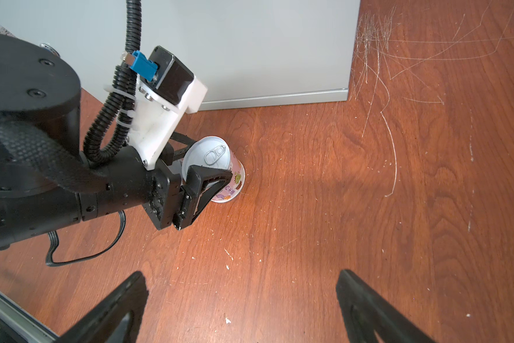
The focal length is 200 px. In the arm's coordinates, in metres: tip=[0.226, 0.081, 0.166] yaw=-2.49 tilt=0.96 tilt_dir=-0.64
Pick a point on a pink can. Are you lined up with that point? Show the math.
Pink can: pixel (210, 154)
Going straight down, the gripper lands at: (289, 273)
Error right in the picture: about -0.085 m
Error up in the picture: about 0.140 m
Picture right, in the arm's axes = (cos(yaw), sin(yaw)) = (cos(-2.49), sin(-2.49)) = (-0.795, -0.606)
Picture up, in the arm's axes = (-sin(yaw), cos(yaw)) = (0.606, -0.795)
Move = error right * picture right + error up * picture up = -0.085 * (-0.795, -0.606) + 0.140 * (0.606, -0.795) = (0.152, -0.060) m
Goal = tip + move = (0.226, 0.081) + (0.152, -0.060) = (0.378, 0.021) m
Distance to move = sqrt(0.152^2 + (-0.060)^2) = 0.163 m
Lined up (within 0.02 m)? 0.163 >= 0.02, so no
